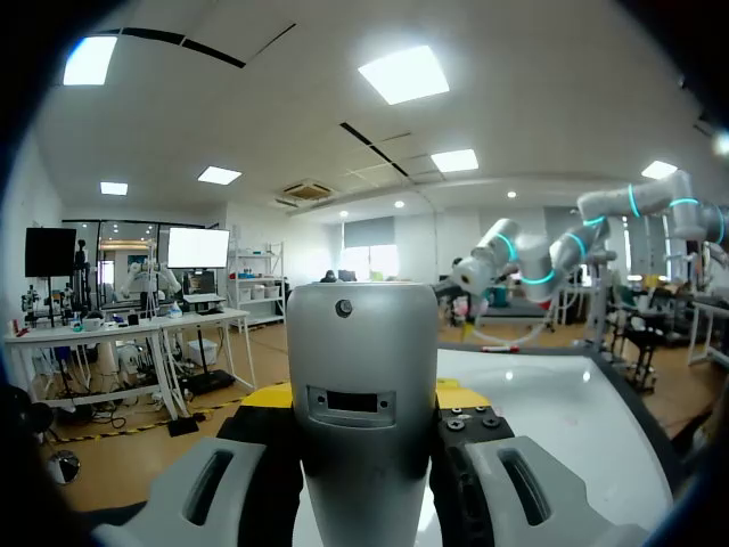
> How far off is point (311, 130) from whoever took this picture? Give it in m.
2.251
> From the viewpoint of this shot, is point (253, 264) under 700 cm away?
yes
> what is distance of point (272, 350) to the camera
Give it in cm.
306.3
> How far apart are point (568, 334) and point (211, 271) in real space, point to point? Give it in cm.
478.6
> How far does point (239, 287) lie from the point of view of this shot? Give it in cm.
414.0
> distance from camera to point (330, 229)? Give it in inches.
240.3
